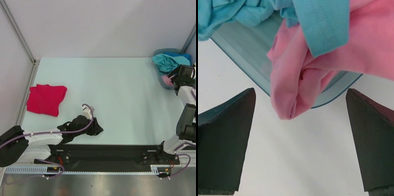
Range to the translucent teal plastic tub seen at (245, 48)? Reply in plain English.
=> In this image, the depth of the translucent teal plastic tub seen at (245, 48) is roughly 268 mm.
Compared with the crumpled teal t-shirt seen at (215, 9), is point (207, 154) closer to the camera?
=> Yes.
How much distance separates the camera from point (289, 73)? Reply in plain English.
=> Looking through the camera, point (289, 73) is about 133 mm away.
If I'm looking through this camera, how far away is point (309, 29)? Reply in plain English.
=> The depth of point (309, 29) is 115 mm.
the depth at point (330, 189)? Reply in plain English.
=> The camera is separated from point (330, 189) by 275 mm.
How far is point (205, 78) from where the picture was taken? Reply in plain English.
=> The distance between the lens and point (205, 78) is 410 mm.
